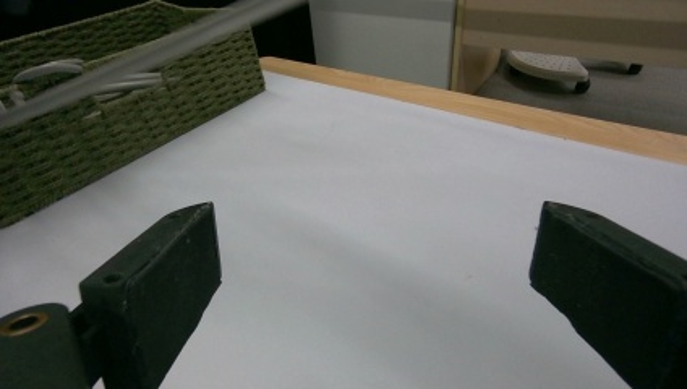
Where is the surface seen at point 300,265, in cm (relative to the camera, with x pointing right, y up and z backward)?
(-3.4, -5.7, -28.5)

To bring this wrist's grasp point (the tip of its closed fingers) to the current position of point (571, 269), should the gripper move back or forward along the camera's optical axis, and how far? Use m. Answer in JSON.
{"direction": "back", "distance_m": 0.030}

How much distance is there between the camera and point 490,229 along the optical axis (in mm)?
290

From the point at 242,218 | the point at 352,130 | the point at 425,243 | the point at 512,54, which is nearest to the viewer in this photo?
the point at 425,243

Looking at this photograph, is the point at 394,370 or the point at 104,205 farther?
the point at 104,205

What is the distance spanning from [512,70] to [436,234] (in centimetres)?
187.8

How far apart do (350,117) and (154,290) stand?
1.367 feet

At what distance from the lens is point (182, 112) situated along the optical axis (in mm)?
469

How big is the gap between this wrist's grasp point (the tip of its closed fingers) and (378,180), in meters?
0.245

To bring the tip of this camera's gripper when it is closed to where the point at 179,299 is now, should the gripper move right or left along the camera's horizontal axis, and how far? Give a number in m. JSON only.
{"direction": "left", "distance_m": 0.043}

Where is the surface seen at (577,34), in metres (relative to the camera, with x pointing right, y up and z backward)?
(0.778, 0.529, -1.159)

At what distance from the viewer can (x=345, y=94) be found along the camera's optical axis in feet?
1.691

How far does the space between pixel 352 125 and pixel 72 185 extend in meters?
0.333

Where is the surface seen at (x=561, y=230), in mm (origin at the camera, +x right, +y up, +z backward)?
(53, -9, -84)

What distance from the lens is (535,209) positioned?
0.987 ft

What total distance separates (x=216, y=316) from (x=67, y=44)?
21.66 inches

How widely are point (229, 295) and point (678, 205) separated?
0.368m

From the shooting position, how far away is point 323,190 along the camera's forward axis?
354 millimetres

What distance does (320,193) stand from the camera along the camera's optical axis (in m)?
0.351

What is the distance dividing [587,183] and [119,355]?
36.8 centimetres

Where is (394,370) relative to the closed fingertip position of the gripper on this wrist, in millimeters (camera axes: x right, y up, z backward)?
(23, -101, -101)

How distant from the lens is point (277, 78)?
1.950 feet

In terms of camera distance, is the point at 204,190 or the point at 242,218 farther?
the point at 204,190

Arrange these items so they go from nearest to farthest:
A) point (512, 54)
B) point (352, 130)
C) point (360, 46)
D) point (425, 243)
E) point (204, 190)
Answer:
point (425, 243) < point (204, 190) < point (352, 130) < point (360, 46) < point (512, 54)

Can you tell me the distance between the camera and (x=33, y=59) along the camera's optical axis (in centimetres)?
52.3

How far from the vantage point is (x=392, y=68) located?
1.587 meters
